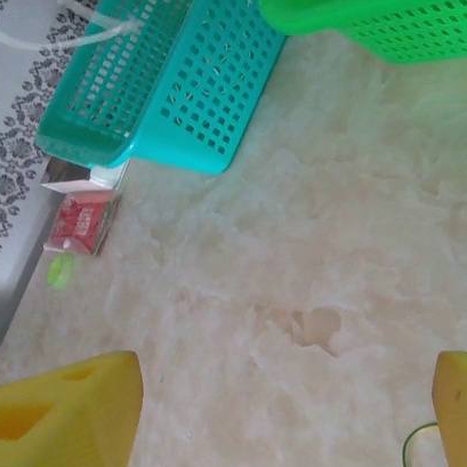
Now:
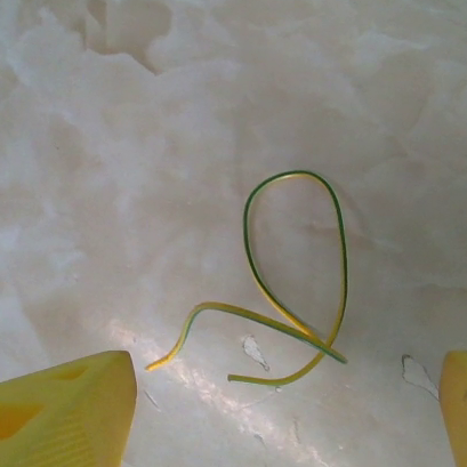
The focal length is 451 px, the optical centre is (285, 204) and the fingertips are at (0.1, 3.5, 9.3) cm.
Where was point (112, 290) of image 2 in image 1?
out of view
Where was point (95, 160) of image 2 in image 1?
[305, 419]
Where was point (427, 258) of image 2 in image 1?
out of view
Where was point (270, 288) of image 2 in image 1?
out of view
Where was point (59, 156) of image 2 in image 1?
[283, 417]
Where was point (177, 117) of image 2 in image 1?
[352, 386]
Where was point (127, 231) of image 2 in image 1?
out of view
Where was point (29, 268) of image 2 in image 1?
out of view
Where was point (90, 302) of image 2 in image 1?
out of view
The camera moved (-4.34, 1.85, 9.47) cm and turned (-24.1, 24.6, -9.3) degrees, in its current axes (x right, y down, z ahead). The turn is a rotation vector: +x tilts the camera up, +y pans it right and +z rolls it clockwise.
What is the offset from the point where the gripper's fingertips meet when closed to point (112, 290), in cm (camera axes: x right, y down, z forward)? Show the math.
In image 1: out of view, so can't triangulate
Estimated depth: about 16.3 cm
Right of the camera = (x - centre x) * depth / focal length = (112 - 285) * 16.3 / 451 = -6.3 cm
Down from the camera = (y - centre y) * depth / focal length = (290 - 204) * 16.3 / 451 = 3.1 cm
From the fingertips = (right, down, depth) - fingertips = (-6.3, 3.1, 16.3) - (0.1, 3.5, 9.3) = (-6.4, -0.4, 7.0) cm
Between the fingers? no
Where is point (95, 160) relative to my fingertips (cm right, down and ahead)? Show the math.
In image 1: (305, 419)
Lens distortion: small
With the camera's turn undone = (305, 419) rotated by (24.1, -24.6, 9.3) degrees = (88, 206)
Shift in y = 206 - 160 = 46 px
Pixels from centre = 206 - 204 = 2 px
Depth = (focal length * move down - pixels from centre * move ahead) / shift = (451 * 1.85 - 2 * 9.47) / 46 = (834.35 - 18.94) / 46 = 815.41 / 46 = 17.7 cm
Right of the camera = (x - centre x) * depth / focal length = (95 - 285) * 17.7 / 451 = -7.5 cm
Down from the camera = (y - centre y) * depth / focal length = (160 - 204) * 17.7 / 451 = -1.7 cm
From the fingertips = (right, down, depth) - fingertips = (-7.5, -1.7, 17.7) - (0.1, 3.5, 9.3) = (-7.6, -5.2, 8.4) cm
Between the fingers? no
